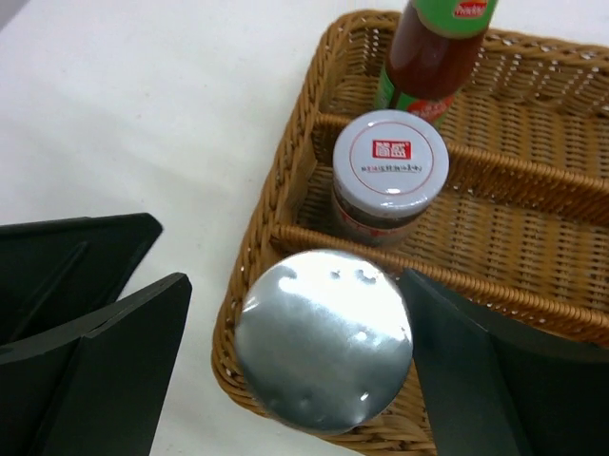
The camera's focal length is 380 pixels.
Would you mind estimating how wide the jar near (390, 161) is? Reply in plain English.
It's about 5.8 cm across.
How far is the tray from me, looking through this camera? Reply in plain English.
That's 27.6 cm.
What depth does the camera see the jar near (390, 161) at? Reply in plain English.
Around 19.9 cm.
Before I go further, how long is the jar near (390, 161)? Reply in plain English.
Estimated 8.1 cm.
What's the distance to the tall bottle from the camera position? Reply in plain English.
Somewhere near 18.6 cm.
